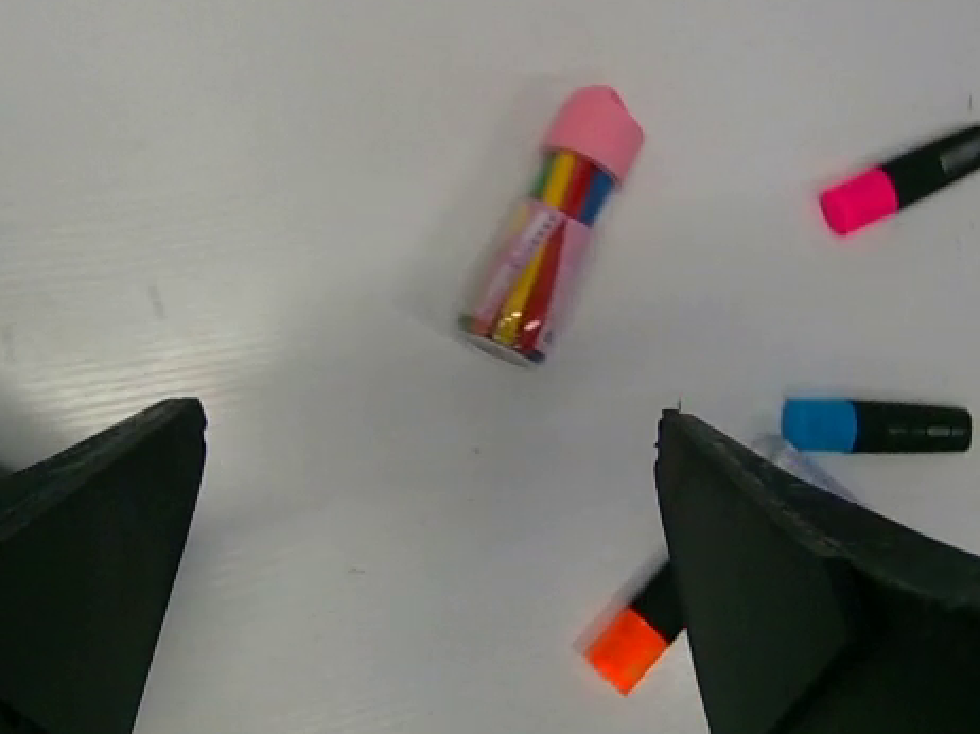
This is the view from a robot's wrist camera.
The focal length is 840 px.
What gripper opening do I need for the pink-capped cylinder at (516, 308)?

3.5 centimeters.

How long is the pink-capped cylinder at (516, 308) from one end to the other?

12.7 centimeters.

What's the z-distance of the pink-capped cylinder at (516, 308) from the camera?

35.6 centimeters.

